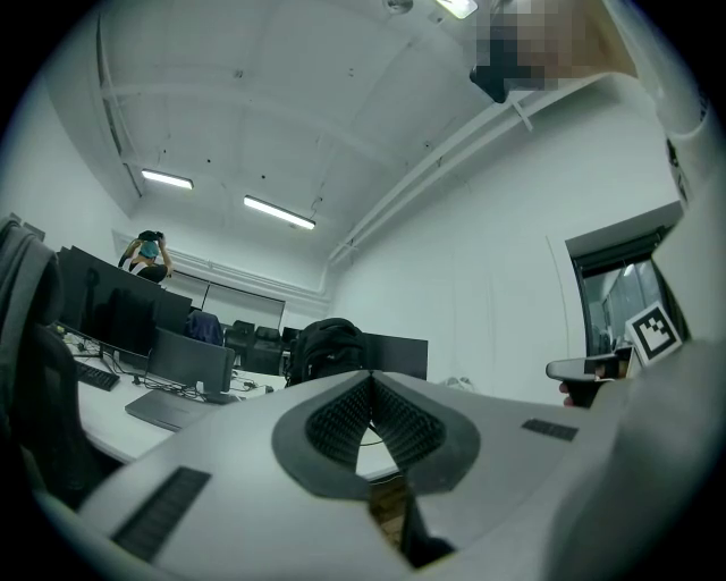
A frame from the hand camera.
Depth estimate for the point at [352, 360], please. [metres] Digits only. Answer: 0.64
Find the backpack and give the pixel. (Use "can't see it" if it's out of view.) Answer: [327, 345]
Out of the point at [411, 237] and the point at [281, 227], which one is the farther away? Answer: point at [281, 227]
